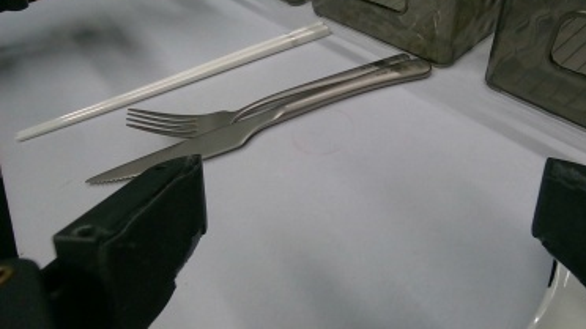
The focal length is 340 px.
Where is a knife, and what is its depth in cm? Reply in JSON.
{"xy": [229, 137], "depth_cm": 21.7}
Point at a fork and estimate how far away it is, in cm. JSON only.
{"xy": [170, 125], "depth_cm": 23.4}
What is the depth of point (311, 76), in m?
0.254
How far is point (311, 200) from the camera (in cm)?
18.1
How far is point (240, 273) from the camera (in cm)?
16.0
